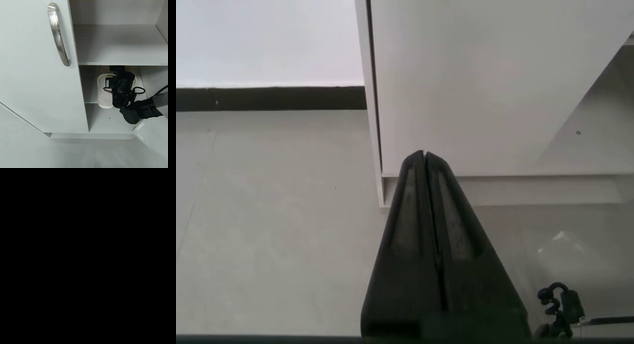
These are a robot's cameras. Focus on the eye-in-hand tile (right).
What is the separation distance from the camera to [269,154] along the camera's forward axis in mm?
703

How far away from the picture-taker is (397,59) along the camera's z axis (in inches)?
12.64

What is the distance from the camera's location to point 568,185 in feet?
2.199

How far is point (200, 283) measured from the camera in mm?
565

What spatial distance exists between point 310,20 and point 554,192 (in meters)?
0.595

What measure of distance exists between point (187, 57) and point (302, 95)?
234 millimetres

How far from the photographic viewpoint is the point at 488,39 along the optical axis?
0.308m

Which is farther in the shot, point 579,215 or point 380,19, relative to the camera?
point 579,215

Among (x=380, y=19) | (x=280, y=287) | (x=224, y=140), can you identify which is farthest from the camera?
(x=224, y=140)

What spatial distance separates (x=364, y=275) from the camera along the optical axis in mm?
584

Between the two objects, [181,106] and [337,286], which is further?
[181,106]

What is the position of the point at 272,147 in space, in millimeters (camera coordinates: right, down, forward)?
(-304, -56, 711)

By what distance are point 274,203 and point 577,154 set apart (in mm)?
598

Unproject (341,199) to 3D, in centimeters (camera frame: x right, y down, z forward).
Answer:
(-13.5, 5.7, 65.8)

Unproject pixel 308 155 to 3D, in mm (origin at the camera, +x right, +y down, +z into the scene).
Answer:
(-219, -38, 706)

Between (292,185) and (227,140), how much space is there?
0.665 ft

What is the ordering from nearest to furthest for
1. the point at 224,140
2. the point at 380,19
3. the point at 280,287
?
1. the point at 380,19
2. the point at 280,287
3. the point at 224,140

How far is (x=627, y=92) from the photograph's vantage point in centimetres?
62.5

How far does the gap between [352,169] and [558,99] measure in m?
0.442

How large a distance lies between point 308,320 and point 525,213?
473 millimetres

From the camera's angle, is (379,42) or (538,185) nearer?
(379,42)

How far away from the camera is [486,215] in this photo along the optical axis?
656mm

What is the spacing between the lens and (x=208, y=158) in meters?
0.690
